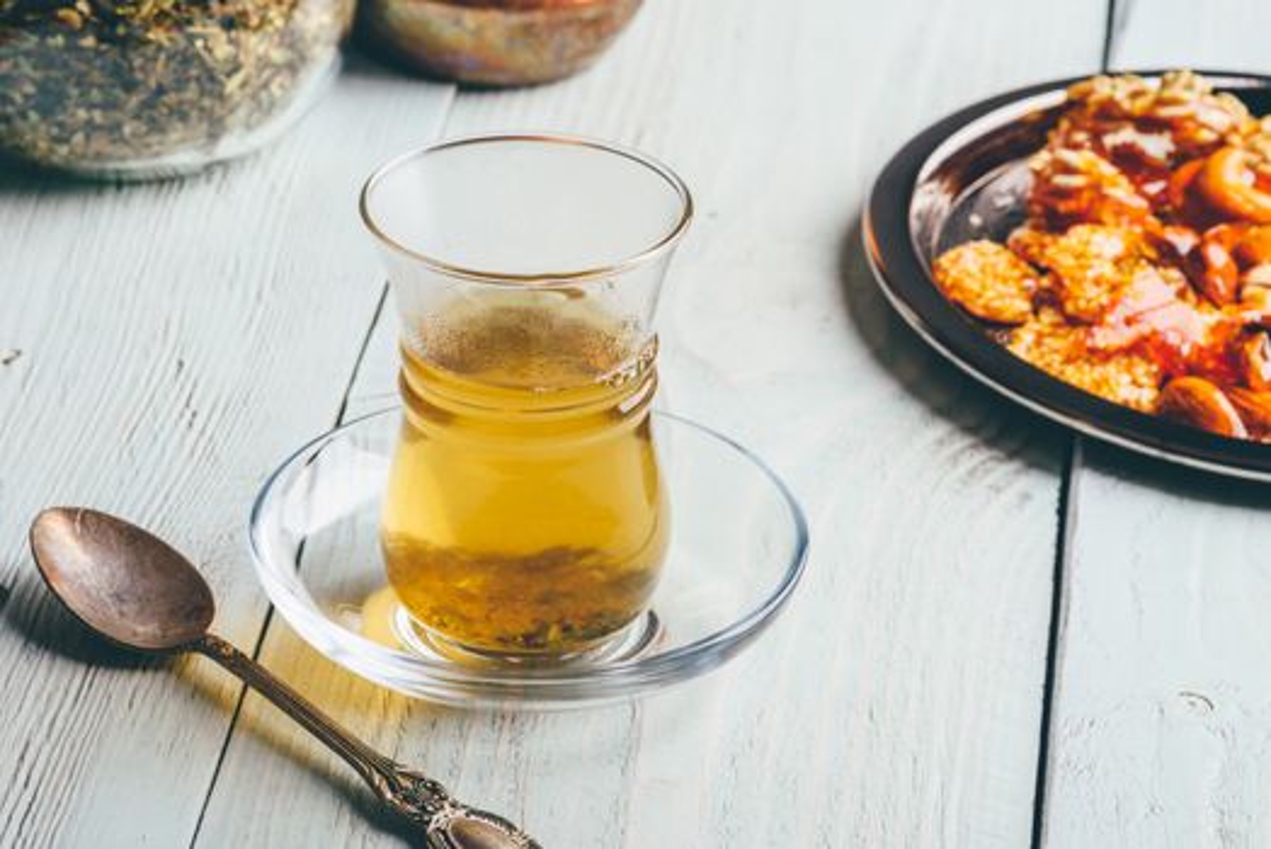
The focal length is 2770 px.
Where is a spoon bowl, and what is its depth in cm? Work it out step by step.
Position in the image: (122, 580)
Edge pixels: (32, 522), (204, 631)
Apparent size = √((204 - 32)² + (631 - 522)²) = 204 px
Real size ≈ 4.0 cm
Depth = focal length × real size / apparent size = 2770 × 4.0 / 204 = 54.3 cm
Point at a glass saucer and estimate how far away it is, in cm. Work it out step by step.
Position in the image: (643, 658)
Edge pixels: (260, 571), (799, 576)
Apparent size = √((799 - 260)² + (576 - 571)²) = 539 px
Real size ≈ 10.5 cm
Depth = focal length × real size / apparent size = 2770 × 10.5 / 539 = 54.0 cm
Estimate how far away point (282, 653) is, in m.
0.536
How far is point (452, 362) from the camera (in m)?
0.502
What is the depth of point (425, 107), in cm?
77.4
